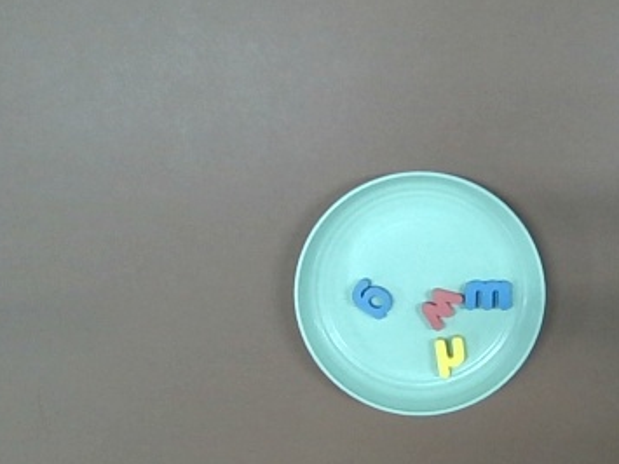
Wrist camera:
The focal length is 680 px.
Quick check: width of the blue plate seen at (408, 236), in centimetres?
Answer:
19.9 cm
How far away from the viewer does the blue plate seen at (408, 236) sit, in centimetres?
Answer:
55.2 cm
